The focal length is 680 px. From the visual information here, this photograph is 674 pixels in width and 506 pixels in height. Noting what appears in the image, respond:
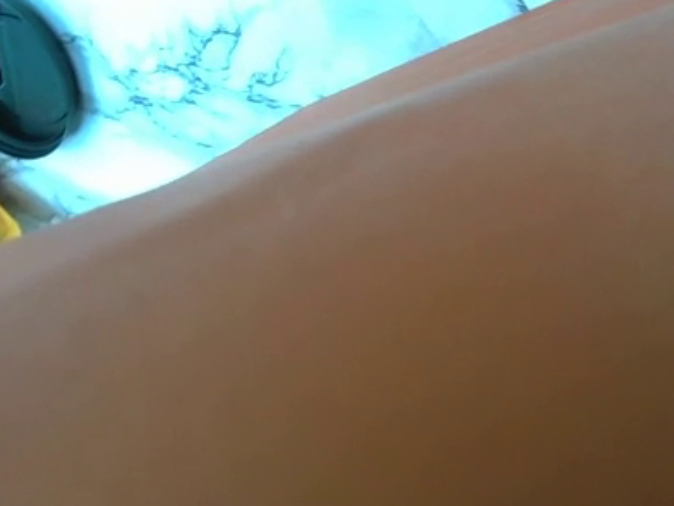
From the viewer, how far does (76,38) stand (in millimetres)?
369

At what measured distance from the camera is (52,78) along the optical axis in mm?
381

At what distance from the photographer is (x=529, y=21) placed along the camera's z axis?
23.0 centimetres

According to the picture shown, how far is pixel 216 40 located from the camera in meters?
0.33

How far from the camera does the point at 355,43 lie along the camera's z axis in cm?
28.9

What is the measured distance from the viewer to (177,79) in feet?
1.14

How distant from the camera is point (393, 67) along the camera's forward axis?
0.28 metres

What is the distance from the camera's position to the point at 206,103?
0.35 meters
